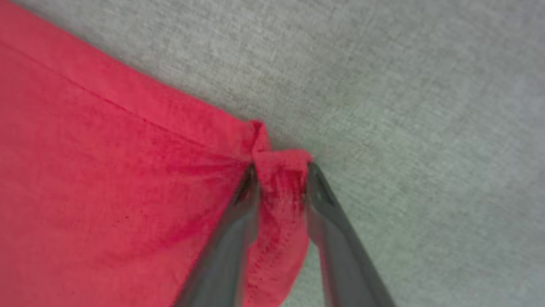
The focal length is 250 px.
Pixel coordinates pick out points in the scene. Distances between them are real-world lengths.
Length of the straight line joining the spot at 194,184 and the spot at 478,251?
About 4.9 inches

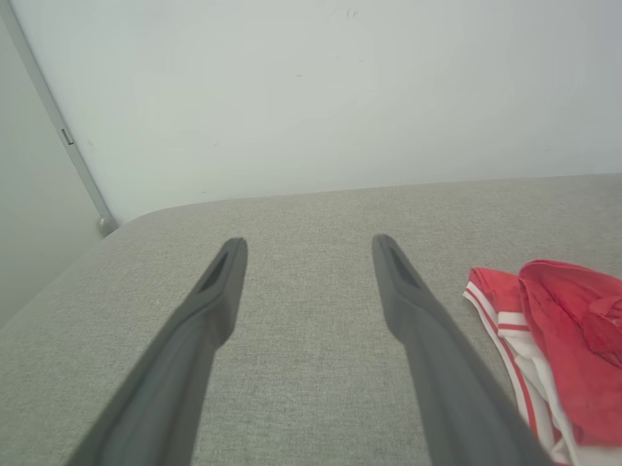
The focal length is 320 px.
Length of the straight line joining the spot at 444,151 and the spot at 581,183?
About 10.6 inches

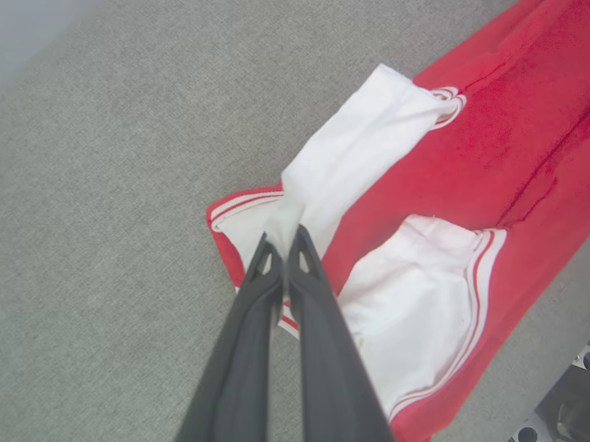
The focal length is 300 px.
Length of the straight line joining the spot at 126,375 and the spot at 69,202?
About 5.3 inches

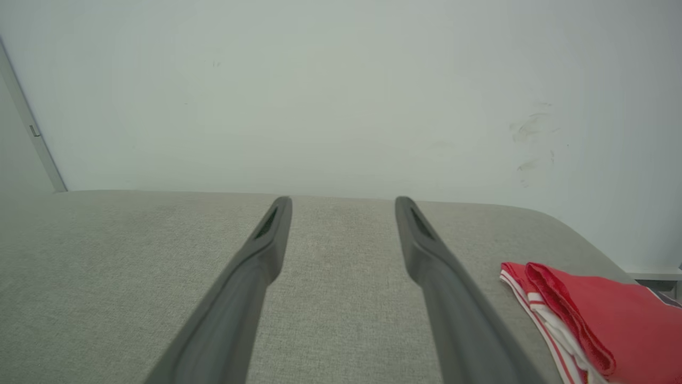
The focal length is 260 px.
Length of the straight line joining the spot at 330,65 and the spot at 625,190?
About 30.2 inches

